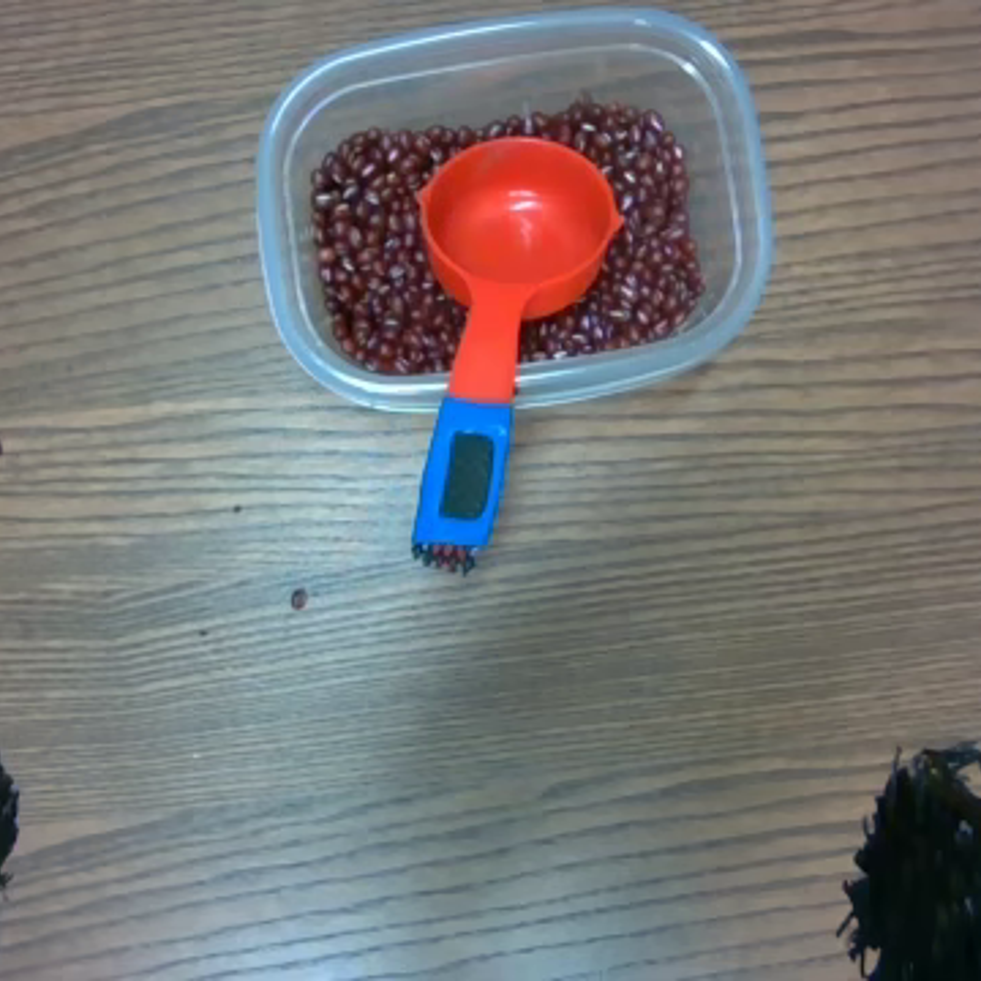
The gripper-frame move from the fingertips to the bowl at 475,72 is 0.3 inches right, 2.9 inches up and 9.8 inches forward.
With the gripper as reference, the scoop at 519,216 sits to the right.
Looking down the gripper's axis, the fingertips are behind the scoop at 519,216 by 10.0 inches.
